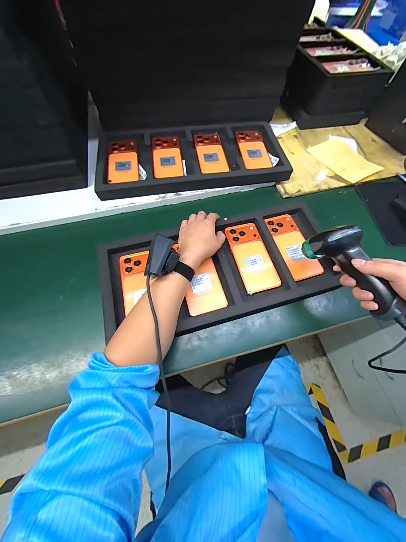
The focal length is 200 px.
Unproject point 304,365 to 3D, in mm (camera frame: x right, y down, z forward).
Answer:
(535, 499, 1066)

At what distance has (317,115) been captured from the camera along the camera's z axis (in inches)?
25.59

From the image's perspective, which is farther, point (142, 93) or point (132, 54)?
point (142, 93)

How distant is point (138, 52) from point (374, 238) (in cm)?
73.7

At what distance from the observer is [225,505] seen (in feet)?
0.64

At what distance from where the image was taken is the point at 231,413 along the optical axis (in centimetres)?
47.9

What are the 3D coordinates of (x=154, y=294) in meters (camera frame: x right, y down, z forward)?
(-0.077, 0.038, 0.325)

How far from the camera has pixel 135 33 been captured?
0.47 meters

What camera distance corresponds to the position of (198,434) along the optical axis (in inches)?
17.88

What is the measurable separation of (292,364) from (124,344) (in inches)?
19.67

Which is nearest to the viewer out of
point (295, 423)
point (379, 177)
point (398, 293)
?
point (398, 293)

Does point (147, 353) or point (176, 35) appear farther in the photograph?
point (176, 35)

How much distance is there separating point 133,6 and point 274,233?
1.931 feet

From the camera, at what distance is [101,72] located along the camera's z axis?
1.560 feet

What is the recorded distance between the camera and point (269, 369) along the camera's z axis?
1.814ft

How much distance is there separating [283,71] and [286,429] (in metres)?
0.85

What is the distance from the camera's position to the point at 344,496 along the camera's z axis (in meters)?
0.24

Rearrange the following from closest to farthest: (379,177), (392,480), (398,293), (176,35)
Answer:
(398,293), (176,35), (379,177), (392,480)

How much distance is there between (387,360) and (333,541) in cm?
75.4

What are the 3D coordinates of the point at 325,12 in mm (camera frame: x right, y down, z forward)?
(550, -1164, 909)

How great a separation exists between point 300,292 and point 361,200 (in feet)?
1.19

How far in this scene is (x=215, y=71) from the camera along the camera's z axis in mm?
607

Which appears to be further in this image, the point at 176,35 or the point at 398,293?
the point at 176,35
